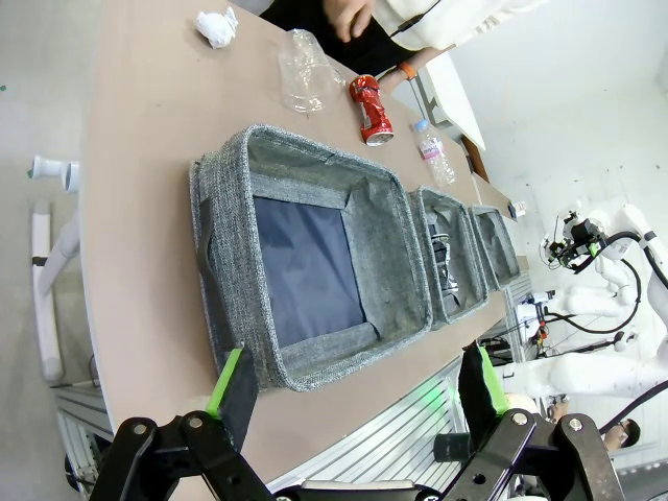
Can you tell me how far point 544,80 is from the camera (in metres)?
3.133

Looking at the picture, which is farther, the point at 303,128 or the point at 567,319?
the point at 567,319

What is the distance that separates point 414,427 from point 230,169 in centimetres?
75.8

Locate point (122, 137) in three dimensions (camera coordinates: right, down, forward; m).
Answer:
(-0.191, -0.106, 0.287)

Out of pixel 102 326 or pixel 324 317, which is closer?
pixel 102 326

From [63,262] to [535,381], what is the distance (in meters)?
1.227

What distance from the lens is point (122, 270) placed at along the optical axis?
10.48 inches

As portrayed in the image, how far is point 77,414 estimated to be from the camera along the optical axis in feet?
1.897

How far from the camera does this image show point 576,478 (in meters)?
0.070

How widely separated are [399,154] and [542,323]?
1829 millimetres

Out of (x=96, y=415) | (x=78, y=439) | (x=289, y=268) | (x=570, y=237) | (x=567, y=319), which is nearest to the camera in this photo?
(x=289, y=268)

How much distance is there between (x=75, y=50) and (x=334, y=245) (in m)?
1.337

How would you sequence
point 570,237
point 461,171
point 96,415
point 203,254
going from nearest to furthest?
1. point 203,254
2. point 96,415
3. point 570,237
4. point 461,171

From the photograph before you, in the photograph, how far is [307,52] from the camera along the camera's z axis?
49.4 centimetres

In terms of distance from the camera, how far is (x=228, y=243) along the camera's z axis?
0.940ft

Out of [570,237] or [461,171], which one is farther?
[461,171]

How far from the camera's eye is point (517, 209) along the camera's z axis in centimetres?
295.8

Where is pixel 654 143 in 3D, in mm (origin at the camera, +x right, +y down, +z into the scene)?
(3203, -1138, 2702)

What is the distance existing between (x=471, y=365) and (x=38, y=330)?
1.052 meters

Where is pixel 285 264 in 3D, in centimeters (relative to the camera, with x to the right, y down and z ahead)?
(-5.6, 0.9, 40.9)

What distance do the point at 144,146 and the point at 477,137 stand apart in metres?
1.580

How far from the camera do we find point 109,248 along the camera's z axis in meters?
0.261

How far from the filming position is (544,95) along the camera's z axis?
330.1cm
